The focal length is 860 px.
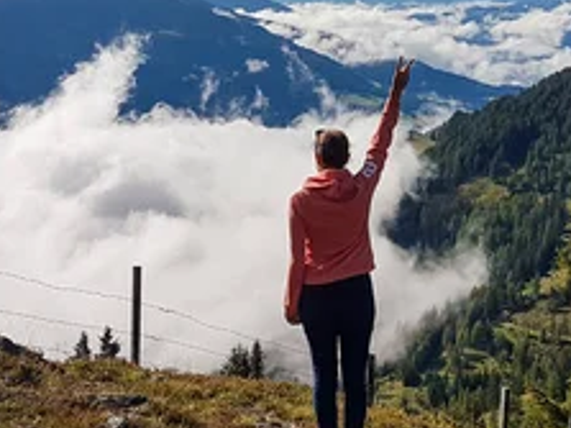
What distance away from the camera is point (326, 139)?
8.09 meters

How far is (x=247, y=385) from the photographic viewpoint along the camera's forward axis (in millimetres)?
16361

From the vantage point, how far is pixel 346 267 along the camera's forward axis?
325 inches

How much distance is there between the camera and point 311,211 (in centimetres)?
811

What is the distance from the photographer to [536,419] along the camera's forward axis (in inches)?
942

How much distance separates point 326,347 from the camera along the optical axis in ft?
27.7

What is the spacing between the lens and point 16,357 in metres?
15.2

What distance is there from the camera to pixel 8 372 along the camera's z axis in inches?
551

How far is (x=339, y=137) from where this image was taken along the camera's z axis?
25.9ft
